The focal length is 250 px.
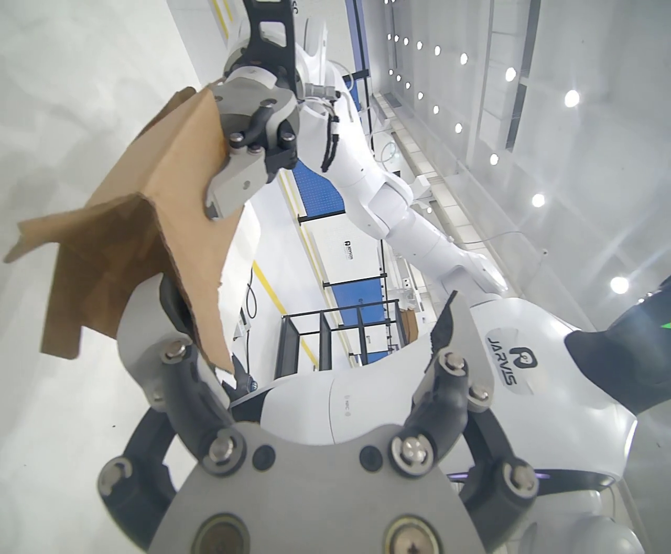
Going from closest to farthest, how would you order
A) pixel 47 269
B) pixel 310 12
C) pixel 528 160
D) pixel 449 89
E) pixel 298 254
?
pixel 47 269 < pixel 310 12 < pixel 298 254 < pixel 528 160 < pixel 449 89

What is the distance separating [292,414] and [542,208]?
4.99m

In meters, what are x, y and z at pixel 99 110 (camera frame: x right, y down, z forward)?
(-0.253, -0.195, 0.264)

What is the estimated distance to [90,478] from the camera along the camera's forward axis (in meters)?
0.20

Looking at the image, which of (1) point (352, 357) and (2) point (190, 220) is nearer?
(2) point (190, 220)

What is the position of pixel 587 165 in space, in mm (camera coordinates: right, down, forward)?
(3460, -1500, 2965)

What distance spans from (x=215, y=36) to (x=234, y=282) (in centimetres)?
248.9

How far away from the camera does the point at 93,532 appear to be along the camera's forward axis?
190mm

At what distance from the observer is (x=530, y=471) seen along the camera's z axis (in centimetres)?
6.0

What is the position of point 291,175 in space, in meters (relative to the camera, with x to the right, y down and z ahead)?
(-0.378, -1.359, 3.211)

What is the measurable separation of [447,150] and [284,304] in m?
5.43

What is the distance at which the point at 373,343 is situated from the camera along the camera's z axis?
460.5cm

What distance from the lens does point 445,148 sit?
5527mm

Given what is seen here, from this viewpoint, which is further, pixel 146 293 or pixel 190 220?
pixel 190 220

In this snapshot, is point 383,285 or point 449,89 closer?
point 383,285

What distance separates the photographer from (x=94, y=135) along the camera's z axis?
25.7cm

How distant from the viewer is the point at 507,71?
366.6cm

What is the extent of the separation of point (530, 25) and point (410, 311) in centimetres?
461.1

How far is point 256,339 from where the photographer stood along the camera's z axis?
1.83 m

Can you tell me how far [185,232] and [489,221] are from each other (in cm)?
583.7

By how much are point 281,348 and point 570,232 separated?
4311 mm

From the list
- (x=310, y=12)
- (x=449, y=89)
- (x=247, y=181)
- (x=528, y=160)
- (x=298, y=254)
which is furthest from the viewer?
(x=449, y=89)

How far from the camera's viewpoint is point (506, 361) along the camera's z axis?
33.9cm
